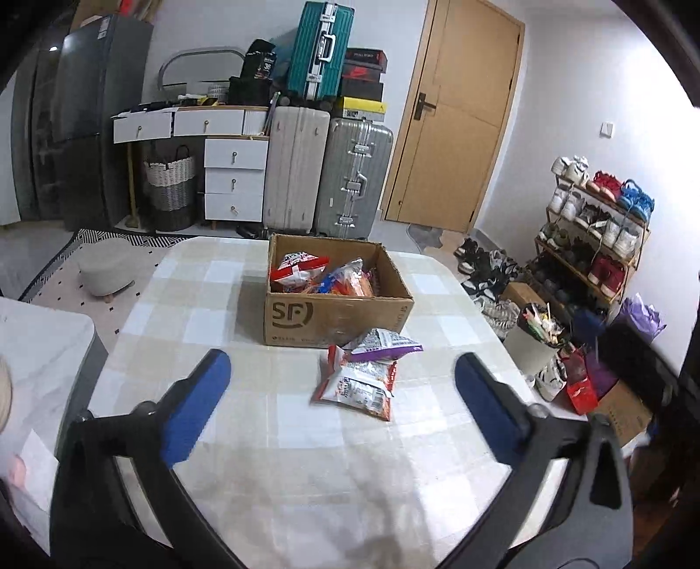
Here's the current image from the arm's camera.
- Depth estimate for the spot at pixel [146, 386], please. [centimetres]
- Around 27.2 cm.
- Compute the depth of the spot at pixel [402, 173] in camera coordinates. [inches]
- Around 78.9 in.
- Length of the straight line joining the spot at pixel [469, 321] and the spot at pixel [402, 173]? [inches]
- Around 68.5 in.
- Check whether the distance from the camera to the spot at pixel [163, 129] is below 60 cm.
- No.
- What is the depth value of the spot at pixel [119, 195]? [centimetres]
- Around 125.8 cm.
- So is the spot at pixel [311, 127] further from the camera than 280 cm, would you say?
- No.
